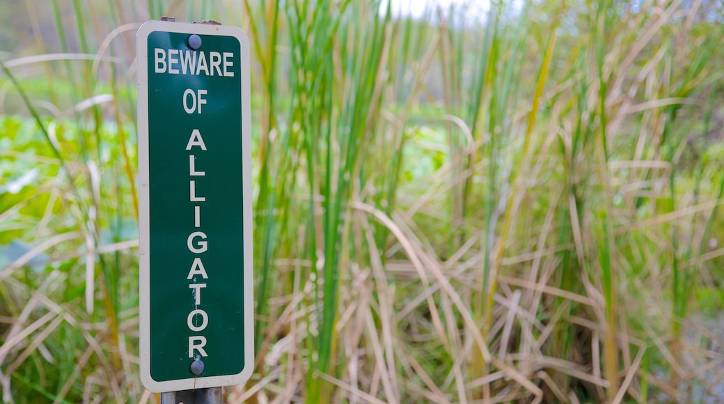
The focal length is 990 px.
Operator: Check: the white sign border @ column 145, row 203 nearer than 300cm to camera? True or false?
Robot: True
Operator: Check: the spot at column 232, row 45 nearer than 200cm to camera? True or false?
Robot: True
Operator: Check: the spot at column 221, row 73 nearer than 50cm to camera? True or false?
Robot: False
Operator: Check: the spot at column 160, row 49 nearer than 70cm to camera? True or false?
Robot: False
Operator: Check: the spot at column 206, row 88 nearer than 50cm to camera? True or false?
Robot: False
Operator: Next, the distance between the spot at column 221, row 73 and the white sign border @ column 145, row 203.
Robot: 0.192m
